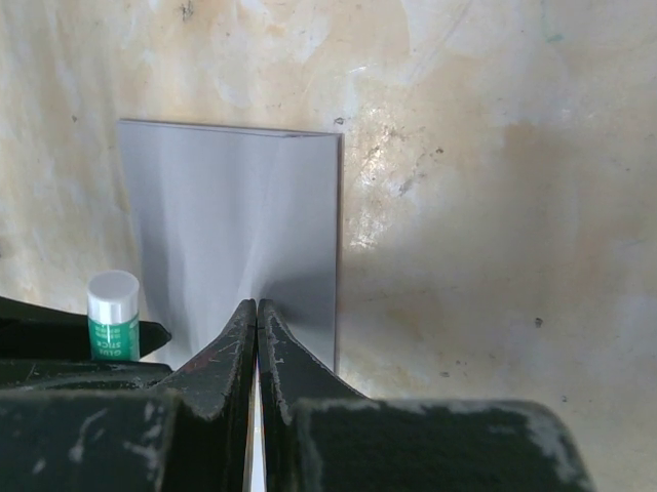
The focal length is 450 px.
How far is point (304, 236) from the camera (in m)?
0.134
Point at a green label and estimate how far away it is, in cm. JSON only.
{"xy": [114, 338], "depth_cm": 17.1}
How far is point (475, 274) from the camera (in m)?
0.102
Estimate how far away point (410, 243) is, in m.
0.111
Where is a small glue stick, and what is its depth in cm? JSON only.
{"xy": [114, 286], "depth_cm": 16.8}
